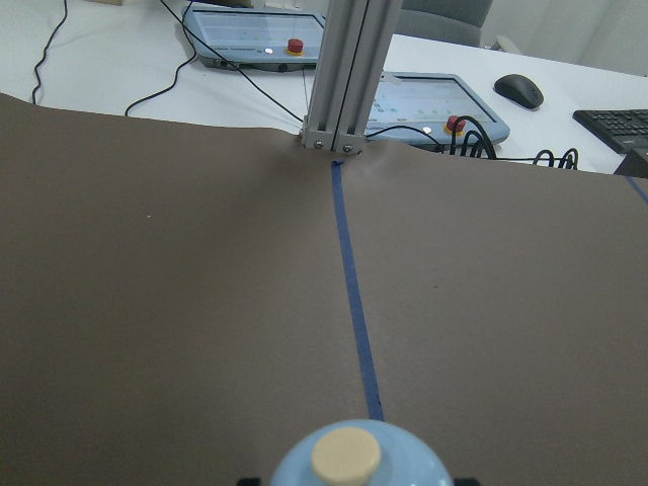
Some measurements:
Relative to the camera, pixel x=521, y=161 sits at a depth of 0.797m.
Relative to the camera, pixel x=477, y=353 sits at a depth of 0.361m.
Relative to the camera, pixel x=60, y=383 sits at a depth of 0.286m.
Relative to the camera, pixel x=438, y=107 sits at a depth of 0.818m.
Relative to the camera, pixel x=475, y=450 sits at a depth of 0.304m.
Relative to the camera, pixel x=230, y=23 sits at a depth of 0.916m.
